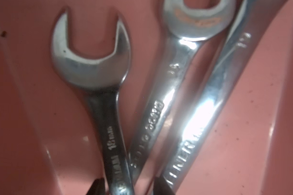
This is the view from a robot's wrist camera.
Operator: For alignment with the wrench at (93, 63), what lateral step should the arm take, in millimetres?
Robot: 17 mm to the left.
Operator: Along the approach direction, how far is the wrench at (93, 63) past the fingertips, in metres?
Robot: About 0.007 m.
